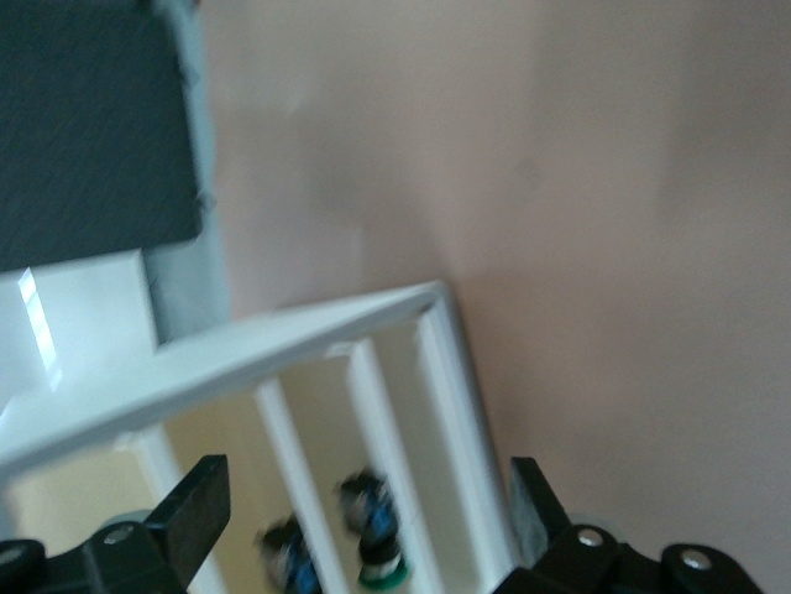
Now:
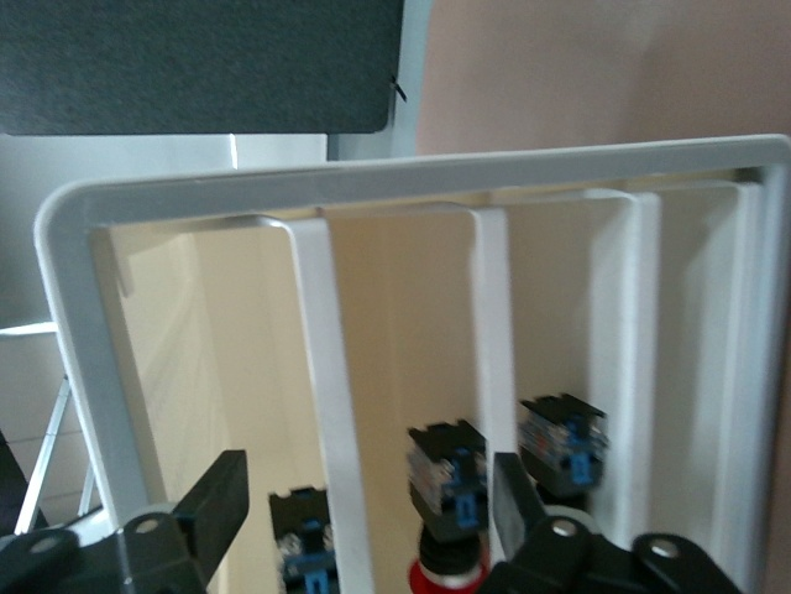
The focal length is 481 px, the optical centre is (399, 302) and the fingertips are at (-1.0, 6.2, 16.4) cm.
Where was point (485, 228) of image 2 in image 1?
[264, 396]
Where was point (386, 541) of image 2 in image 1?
out of view
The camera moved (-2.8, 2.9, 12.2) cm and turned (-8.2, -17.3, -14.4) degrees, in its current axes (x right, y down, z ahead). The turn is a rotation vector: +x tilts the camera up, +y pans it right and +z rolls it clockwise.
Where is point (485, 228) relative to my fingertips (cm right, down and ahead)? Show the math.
In image 1: (264, 396)
Lens distortion: small
With the camera's turn undone = (264, 396) rotated by (8.2, 17.3, 14.4) degrees = (403, 307)
Shift in x = 403 − 485 = -82 px
Pixels from centre = 403 − 399 = 4 px
Depth = (focal length × move right − pixels from centre × move ahead) ÷ shift = (481 × (-2.8) − 4 × 12.2) ÷ (-82) = (-1346.8 − 48.8) ÷ (-82) = -1395.6 ÷ (-82) = 17.0 cm
Right of the camera = (x − centre x) × depth ÷ focal length = (485 − 399) × 17.0 ÷ 481 = 3.0 cm
Down from the camera = (y − centre y) × depth ÷ focal length = (228 − 302) × 17.0 ÷ 481 = -2.6 cm
From the fingertips = (right, down, depth) − fingertips = (3.0, -2.6, 17.0) − (-1.0, 6.2, 16.4) = (4.0, -8.8, 0.6) cm
Would the fingertips close on that exact spot? no
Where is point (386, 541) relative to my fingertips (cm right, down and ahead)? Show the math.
In image 1: out of view, so can't triangulate
Depth ≈ 23.7 cm
Right of the camera = (x − centre x) × depth ÷ focal length = (386 − 399) × 23.7 ÷ 481 = -0.6 cm
Down from the camera = (y − centre y) × depth ÷ focal length = (541 − 302) × 23.7 ÷ 481 = 11.8 cm
From the fingertips = (right, down, depth) − fingertips = (-0.6, 11.8, 23.7) − (-1.0, 6.2, 16.4) = (0.4, 5.6, 7.3) cm
Would the fingertips close on that exact spot? no
